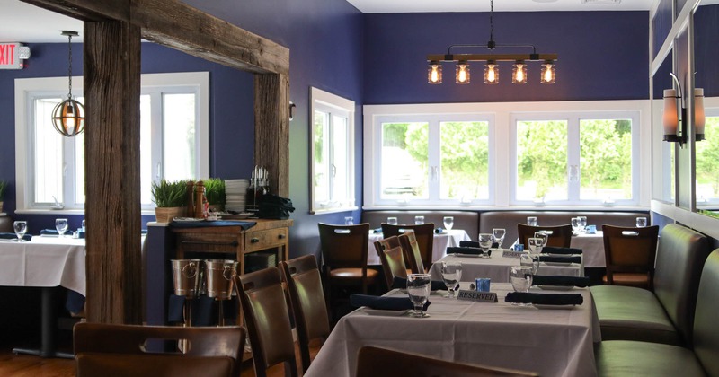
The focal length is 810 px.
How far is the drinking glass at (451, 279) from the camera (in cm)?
335.9
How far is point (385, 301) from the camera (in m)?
2.961
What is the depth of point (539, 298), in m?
3.084
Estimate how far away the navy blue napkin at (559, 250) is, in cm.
510.5
